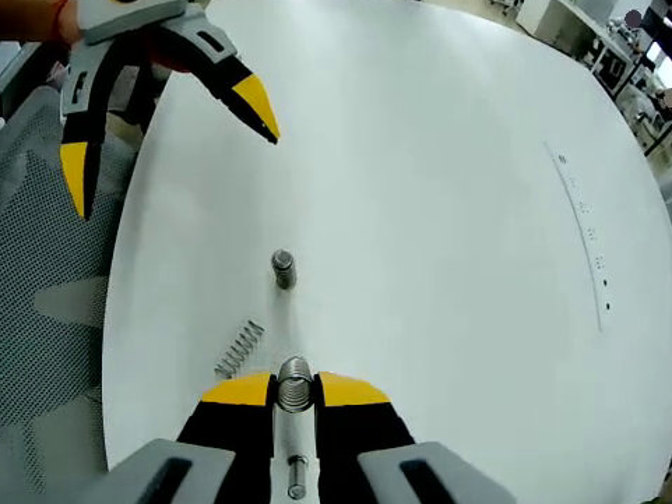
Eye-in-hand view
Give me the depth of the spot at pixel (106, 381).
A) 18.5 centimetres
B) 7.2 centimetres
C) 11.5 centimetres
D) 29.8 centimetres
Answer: A) 18.5 centimetres
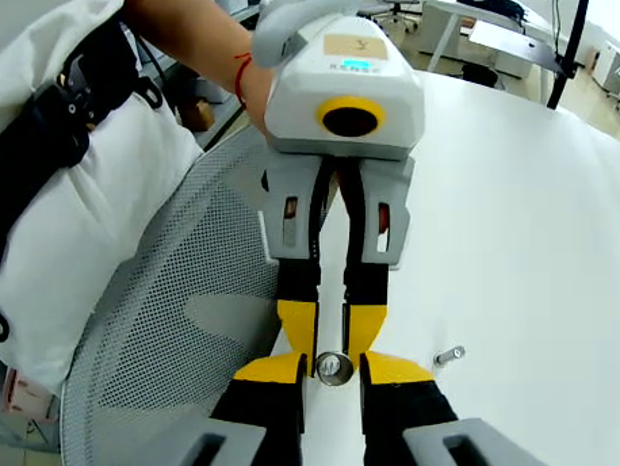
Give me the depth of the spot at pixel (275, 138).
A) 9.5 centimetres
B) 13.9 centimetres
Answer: B) 13.9 centimetres
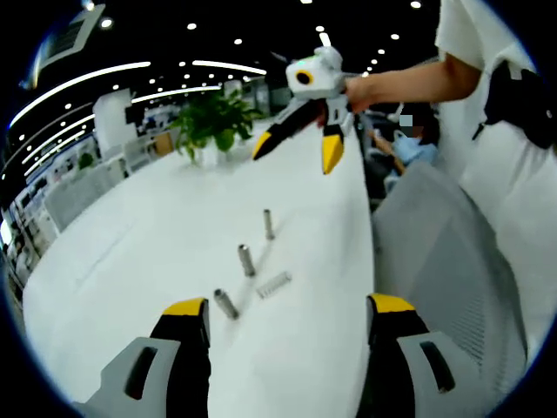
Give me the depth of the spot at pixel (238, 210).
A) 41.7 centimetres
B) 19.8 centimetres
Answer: A) 41.7 centimetres
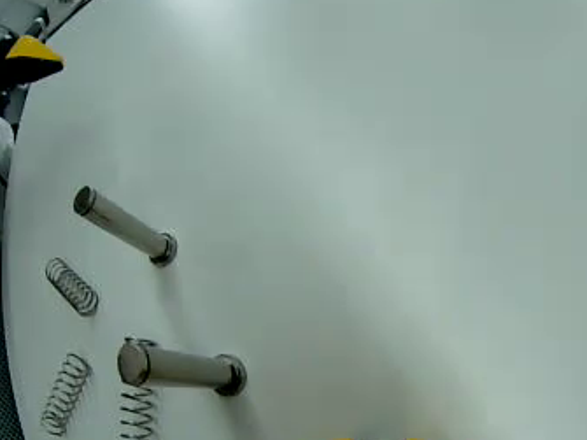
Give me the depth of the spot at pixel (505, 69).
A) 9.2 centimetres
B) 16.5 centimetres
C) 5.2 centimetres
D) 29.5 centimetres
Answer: B) 16.5 centimetres
